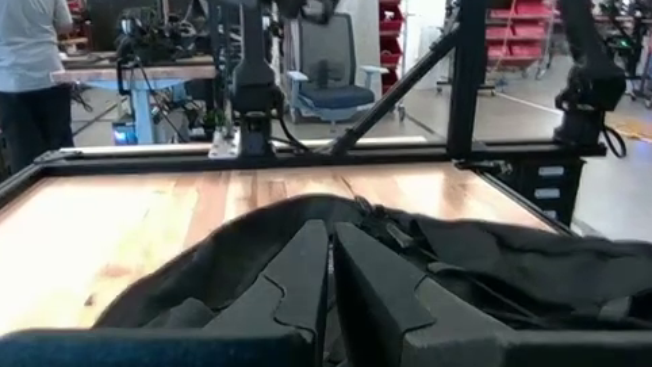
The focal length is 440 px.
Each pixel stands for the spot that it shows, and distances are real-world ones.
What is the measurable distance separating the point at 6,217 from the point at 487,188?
0.665 metres

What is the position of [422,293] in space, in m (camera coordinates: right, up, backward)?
(0.015, -0.017, -0.070)

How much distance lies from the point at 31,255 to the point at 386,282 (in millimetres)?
520

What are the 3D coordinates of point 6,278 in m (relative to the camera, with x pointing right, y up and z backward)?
(-0.326, -0.097, -0.424)

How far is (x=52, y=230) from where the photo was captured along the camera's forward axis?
0.515 metres

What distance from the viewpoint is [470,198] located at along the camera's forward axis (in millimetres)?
618

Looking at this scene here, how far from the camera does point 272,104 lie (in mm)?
724

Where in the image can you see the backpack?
[467, 270]

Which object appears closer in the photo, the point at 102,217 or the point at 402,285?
the point at 402,285

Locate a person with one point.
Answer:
[11, 38]

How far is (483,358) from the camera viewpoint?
0.043 m

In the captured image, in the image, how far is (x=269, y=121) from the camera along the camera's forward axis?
749 millimetres

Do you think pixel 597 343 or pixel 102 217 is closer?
pixel 597 343

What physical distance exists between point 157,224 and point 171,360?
1.773 ft

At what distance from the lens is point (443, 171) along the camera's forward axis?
0.722m

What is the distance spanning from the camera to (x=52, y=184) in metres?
0.659

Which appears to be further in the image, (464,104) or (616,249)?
(464,104)

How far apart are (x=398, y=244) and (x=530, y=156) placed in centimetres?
49.1

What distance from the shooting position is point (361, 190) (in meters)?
0.649
